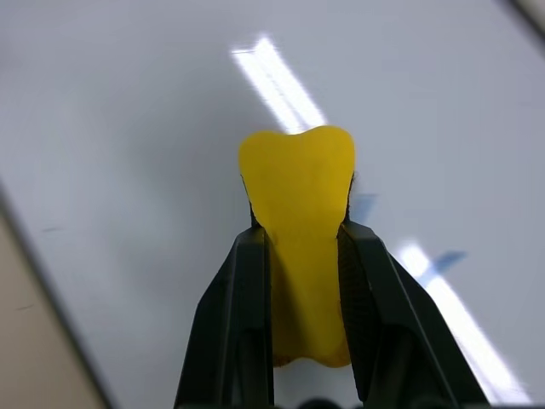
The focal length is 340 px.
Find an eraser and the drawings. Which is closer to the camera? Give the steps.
Eraser: at (298, 171), depth: about 9.6 cm
Drawings: at (364, 208), depth: about 12.5 cm
Compare the depths: 9.6 < 12.5
Closer to the camera: eraser
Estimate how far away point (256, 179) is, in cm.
9.6
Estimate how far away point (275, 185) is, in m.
0.095
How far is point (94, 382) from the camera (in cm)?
13.4
